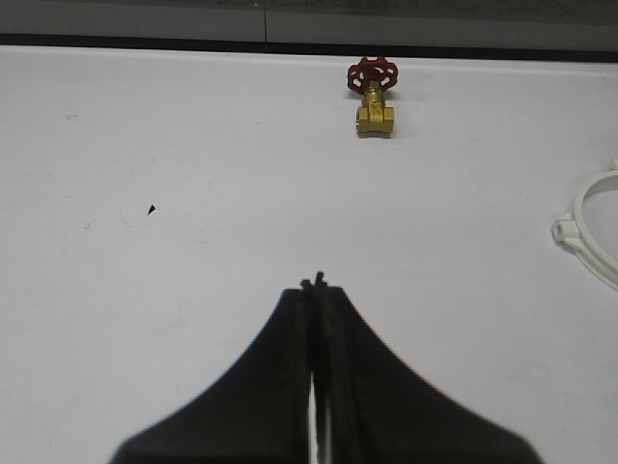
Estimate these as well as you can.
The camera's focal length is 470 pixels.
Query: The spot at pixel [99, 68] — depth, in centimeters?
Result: 52.8 cm from the camera.
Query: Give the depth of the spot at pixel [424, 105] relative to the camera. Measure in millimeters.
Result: Maybe 503 mm.
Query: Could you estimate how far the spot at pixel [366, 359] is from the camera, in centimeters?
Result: Its depth is about 8.5 cm.
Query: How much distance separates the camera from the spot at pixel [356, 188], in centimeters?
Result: The spot at pixel [356, 188] sits about 42.9 cm away.
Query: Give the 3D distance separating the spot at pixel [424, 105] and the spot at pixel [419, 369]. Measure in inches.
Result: approx 11.2 in
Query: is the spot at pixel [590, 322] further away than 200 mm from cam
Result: Yes
